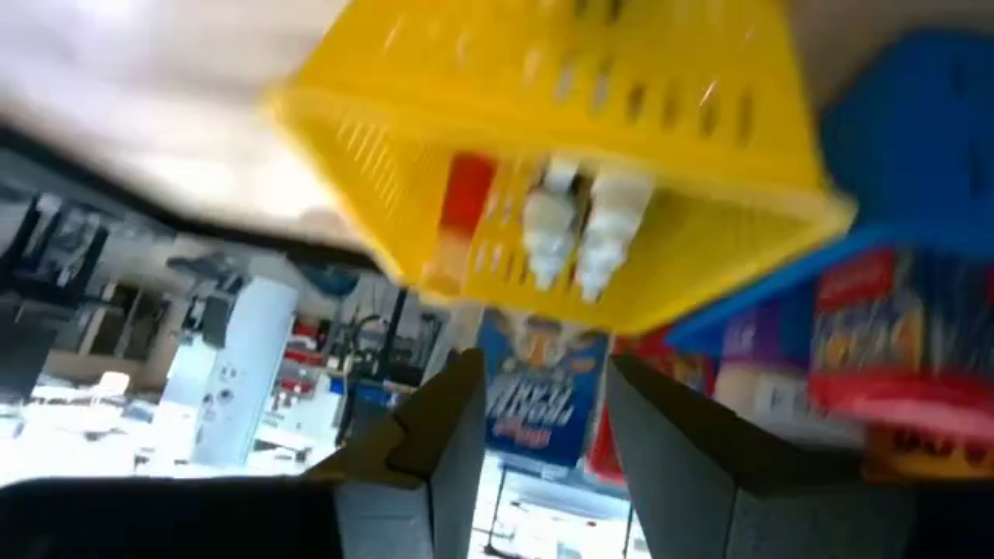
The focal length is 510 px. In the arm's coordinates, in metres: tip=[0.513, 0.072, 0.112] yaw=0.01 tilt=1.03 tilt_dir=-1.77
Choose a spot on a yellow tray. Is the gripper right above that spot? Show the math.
Yellow tray: at (646, 84)
Going straight down, the gripper lands at: (656, 26)
Error right in the image ≈ -0.001 m
Error up in the image ≈ 0.030 m (measured in the arm's xy plane; from this camera angle, the point appears below the landing spot)
Image right, in the arm's axes = (cos(yaw), sin(yaw)) = (cos(0.01), sin(0.01)) = (1.000, 0.010)
Image up, in the arm's axes = (-sin(yaw), cos(yaw)) = (-0.010, 1.000)
Move = error right × image right + error up × image up = -0.001 × (1.000, 0.010) + 0.030 × (-0.010, 1.000) = (-0.001, 0.030) m
Goal = tip + move = (0.513, 0.072) + (-0.001, 0.030) = (0.512, 0.102) m
Distance to move = √((-0.001)² + 0.030²) = 0.030 m
Lined up (within 0.02 m)? 0.030 ≥ 0.02, so no
